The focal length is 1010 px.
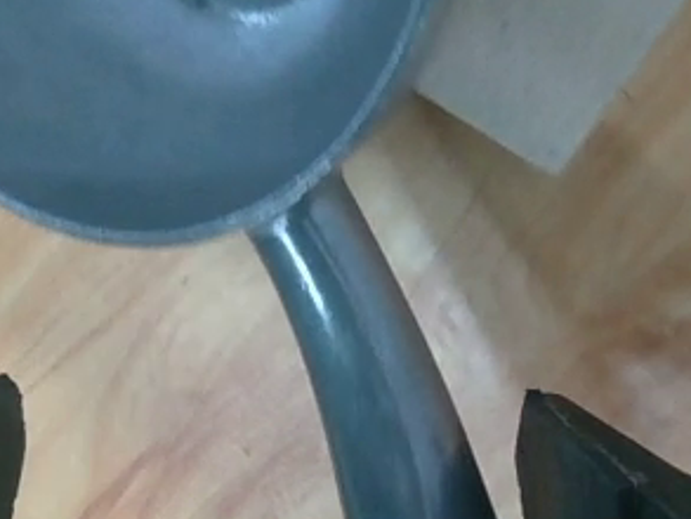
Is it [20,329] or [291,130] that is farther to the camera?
[20,329]

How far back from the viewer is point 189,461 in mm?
195

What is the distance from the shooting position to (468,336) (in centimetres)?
16.3

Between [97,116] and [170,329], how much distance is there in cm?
5.8

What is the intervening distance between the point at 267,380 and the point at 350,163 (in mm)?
46

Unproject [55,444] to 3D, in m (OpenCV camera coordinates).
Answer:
(-0.060, 0.038, 0.206)

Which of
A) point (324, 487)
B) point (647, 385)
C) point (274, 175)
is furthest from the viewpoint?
point (324, 487)

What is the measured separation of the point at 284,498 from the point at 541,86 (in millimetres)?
100

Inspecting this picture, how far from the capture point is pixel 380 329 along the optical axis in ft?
0.412

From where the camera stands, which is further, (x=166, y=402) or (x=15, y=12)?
(x=166, y=402)

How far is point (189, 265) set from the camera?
17.4 centimetres

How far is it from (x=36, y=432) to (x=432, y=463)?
10.9 centimetres

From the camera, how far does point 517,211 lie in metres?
0.151

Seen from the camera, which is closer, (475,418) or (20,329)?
(475,418)

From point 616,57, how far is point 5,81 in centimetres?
7.8

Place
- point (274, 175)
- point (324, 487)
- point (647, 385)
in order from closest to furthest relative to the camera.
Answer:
point (274, 175) < point (647, 385) < point (324, 487)

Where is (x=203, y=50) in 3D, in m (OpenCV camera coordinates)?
(-0.020, -0.029, 0.141)

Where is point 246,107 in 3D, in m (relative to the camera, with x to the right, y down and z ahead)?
(-0.013, -0.020, 0.134)

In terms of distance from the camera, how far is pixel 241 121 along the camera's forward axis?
0.132 metres

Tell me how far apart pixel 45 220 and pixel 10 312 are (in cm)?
7.5

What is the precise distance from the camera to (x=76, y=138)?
0.432 feet

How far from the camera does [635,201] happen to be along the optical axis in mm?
145

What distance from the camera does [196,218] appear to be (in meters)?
0.120
